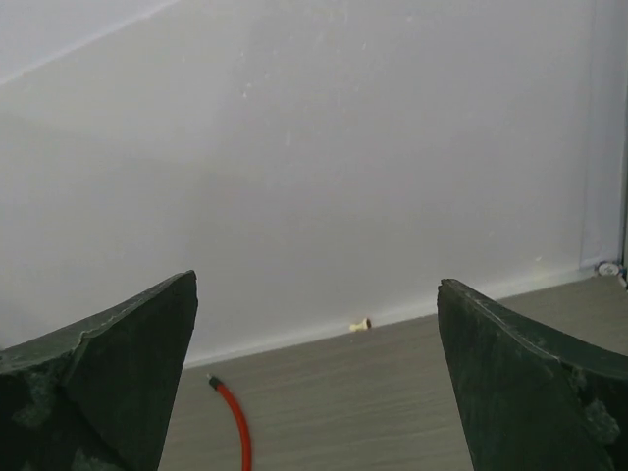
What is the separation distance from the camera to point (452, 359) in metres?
0.130

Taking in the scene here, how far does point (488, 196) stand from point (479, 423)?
22.27 inches

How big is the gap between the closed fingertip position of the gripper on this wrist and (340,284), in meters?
0.597

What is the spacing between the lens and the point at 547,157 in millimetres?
577

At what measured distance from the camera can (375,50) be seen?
499mm

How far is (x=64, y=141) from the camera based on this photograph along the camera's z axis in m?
0.590

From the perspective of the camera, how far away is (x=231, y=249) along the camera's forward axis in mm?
700

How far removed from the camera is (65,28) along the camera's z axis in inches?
19.58

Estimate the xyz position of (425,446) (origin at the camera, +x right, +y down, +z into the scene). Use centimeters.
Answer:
(15.4, 29.2, 57.9)

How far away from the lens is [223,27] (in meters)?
0.490

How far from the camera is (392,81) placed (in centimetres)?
52.1

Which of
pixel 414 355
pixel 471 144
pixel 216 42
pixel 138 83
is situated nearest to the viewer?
pixel 216 42

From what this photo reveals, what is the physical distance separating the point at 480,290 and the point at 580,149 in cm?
27.9

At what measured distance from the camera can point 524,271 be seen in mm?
708

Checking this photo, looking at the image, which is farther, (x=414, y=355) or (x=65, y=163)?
(x=414, y=355)

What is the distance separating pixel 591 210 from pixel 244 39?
552 millimetres

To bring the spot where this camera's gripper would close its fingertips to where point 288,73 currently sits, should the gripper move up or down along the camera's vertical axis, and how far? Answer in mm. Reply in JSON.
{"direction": "up", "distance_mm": 216}

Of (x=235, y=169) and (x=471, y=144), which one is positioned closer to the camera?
(x=471, y=144)

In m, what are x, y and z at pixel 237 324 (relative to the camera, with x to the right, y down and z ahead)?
(-0.145, 0.170, 0.814)

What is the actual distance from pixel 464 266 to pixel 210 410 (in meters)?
0.520

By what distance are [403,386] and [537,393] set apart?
623mm

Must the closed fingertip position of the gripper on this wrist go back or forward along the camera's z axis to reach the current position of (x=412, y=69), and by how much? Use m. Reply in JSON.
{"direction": "forward", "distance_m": 0.362}

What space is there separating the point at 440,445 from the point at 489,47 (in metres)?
0.516

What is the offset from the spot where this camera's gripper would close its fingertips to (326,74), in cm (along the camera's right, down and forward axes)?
(1.6, -21.5, 36.9)

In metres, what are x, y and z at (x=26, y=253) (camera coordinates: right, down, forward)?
(-0.487, 0.031, 0.722)

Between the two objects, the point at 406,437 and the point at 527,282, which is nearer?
the point at 406,437

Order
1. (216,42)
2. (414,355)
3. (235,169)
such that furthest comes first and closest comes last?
(414,355), (235,169), (216,42)
